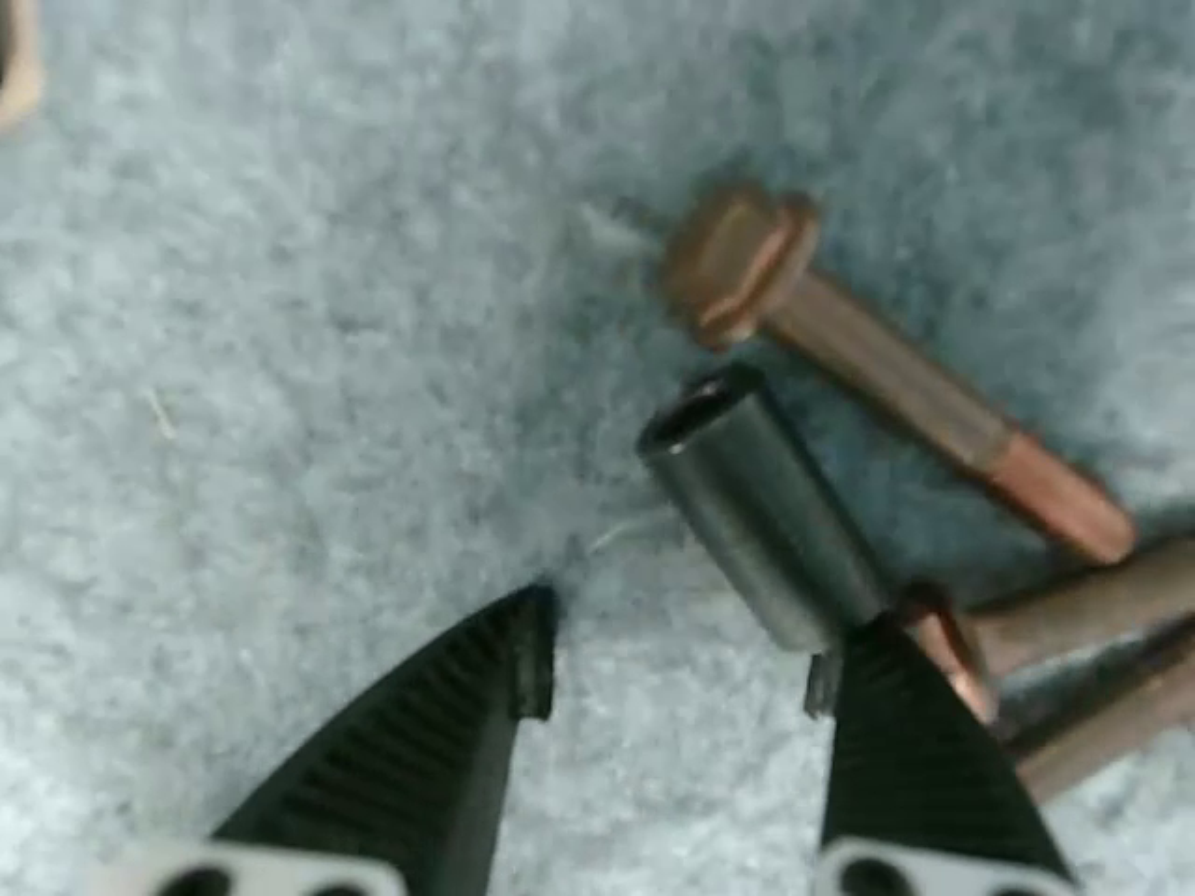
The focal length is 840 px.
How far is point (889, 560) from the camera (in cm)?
12.3
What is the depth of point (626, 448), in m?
0.113
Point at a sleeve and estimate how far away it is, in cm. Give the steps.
Pixel: (766, 506)
Edge pixels: (687, 393), (841, 640)
Size in the image = sqrt((841 - 687)^2 + (640 - 393)^2) = 291 px
Real size ≈ 4.0 cm
Depth = focal length * real size / size in the image = 840 * 4.0 / 291 = 11.5 cm
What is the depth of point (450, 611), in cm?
11.8
